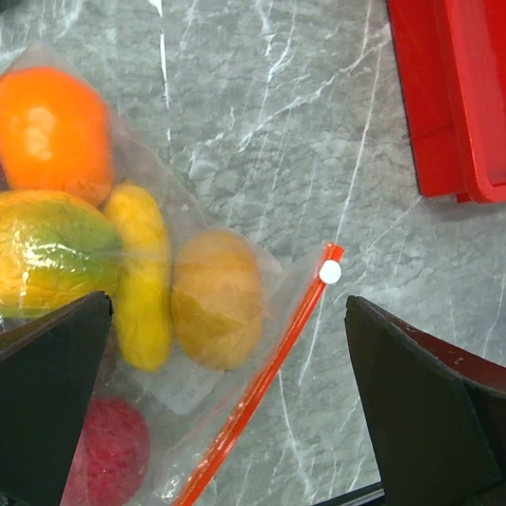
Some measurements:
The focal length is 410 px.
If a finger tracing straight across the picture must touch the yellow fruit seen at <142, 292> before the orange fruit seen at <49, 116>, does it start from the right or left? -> right
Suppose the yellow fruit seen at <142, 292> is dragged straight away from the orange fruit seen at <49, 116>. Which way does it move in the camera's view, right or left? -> right
